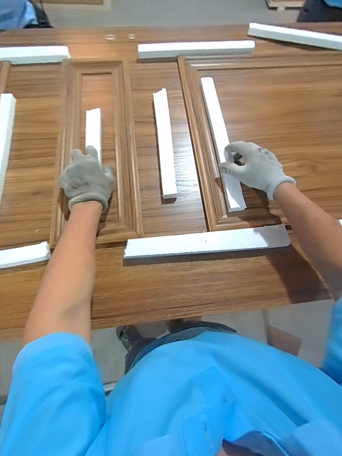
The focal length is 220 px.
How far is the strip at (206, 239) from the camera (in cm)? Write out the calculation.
Edges: (124, 250), (288, 235)
Physical span: about 32.5 cm
Apparent span = sqrt((288 - 124)^2 + (250 - 235)^2) = 165 px
Distance from the camera = focal length * physical span / apparent span = 220 * 32.5 / 165 = 43.3 cm
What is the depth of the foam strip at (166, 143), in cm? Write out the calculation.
Edges: (159, 90), (170, 199)
Physical span: about 25.7 cm
Apparent span = sqrt((170 - 159)^2 + (199 - 90)^2) = 110 px
Distance from the camera = focal length * physical span / apparent span = 220 * 25.7 / 110 = 51.4 cm
